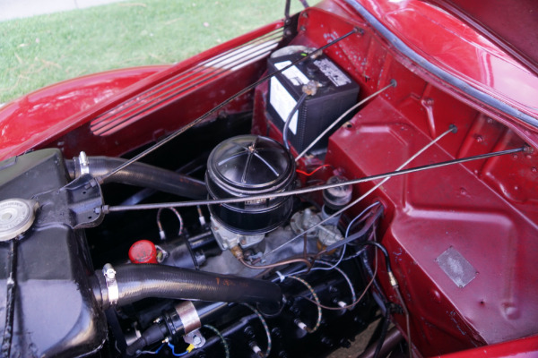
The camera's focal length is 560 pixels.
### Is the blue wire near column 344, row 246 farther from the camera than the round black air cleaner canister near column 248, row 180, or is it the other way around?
The blue wire.

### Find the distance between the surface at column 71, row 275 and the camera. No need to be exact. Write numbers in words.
Thirty-three inches.

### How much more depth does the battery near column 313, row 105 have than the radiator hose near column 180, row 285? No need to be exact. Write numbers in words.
Twelve inches.

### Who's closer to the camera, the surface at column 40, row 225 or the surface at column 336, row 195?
The surface at column 40, row 225.

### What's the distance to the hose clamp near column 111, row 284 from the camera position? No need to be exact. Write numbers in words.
Thirty-four inches.

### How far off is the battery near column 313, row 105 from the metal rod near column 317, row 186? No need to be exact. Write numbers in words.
Twelve inches.

